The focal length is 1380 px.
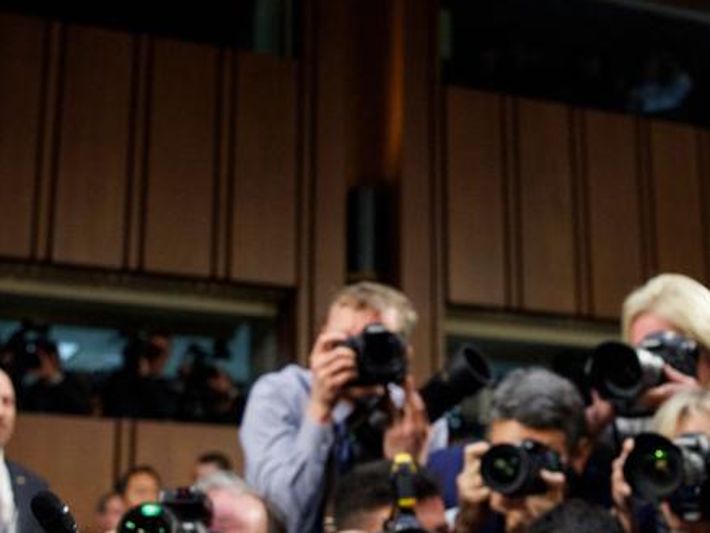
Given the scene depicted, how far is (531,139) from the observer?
6.02 metres

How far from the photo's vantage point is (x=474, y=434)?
3818 millimetres

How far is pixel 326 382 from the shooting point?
9.04 feet

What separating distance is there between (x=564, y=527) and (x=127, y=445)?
3095 millimetres

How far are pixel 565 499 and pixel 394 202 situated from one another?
325cm

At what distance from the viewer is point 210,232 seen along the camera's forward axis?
17.7ft

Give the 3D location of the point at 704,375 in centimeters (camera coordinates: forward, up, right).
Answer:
(307, -24, 77)

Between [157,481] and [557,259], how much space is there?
208cm

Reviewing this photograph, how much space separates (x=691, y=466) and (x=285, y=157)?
354 centimetres

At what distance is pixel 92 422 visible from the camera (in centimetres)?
503

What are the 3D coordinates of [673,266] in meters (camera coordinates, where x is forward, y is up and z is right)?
(6.13, 0.00, 1.40)

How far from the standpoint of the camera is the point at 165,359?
546cm

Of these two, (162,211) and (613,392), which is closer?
(613,392)

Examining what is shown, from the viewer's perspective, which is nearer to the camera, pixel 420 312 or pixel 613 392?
pixel 613 392

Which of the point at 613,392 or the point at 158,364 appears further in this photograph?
the point at 158,364

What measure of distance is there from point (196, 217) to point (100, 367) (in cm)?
75

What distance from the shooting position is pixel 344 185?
5.64 metres

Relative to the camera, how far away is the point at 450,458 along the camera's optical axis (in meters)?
3.00

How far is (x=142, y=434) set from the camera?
5090mm

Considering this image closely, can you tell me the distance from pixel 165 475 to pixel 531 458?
9.32 feet

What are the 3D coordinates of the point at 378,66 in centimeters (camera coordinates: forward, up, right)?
(589, 85, 10)
